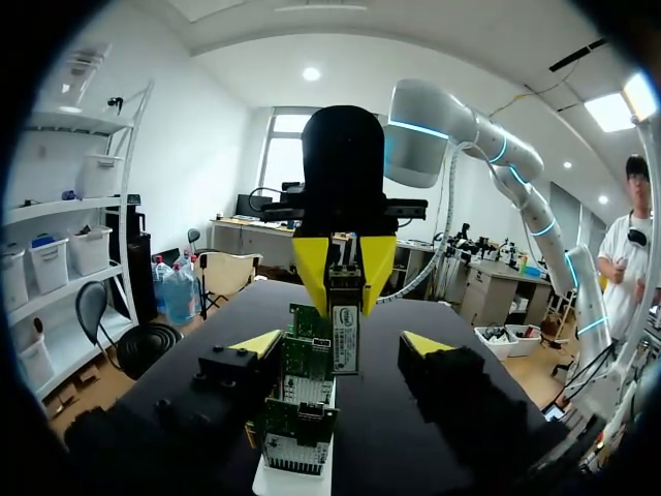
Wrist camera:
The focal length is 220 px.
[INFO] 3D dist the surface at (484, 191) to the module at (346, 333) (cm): 344
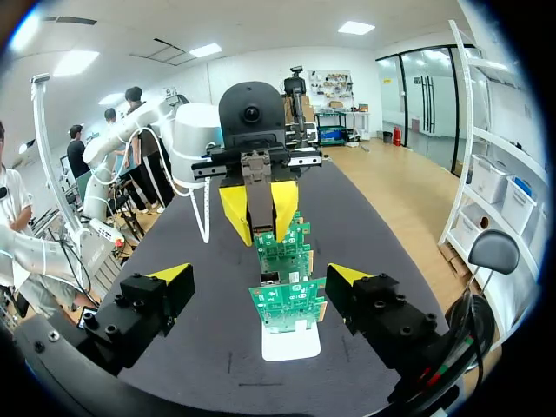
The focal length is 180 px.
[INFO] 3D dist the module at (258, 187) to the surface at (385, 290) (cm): 8
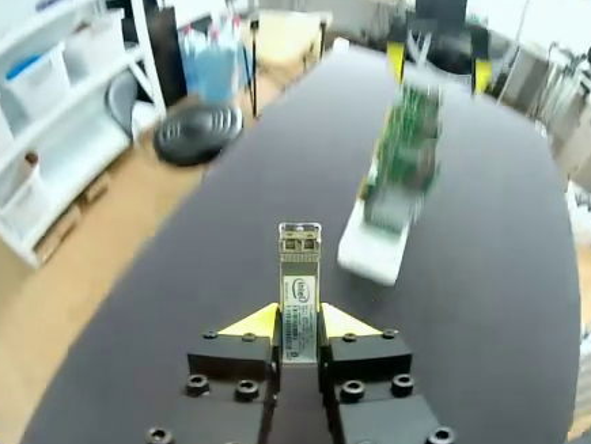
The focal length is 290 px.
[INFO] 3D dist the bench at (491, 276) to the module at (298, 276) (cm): 37
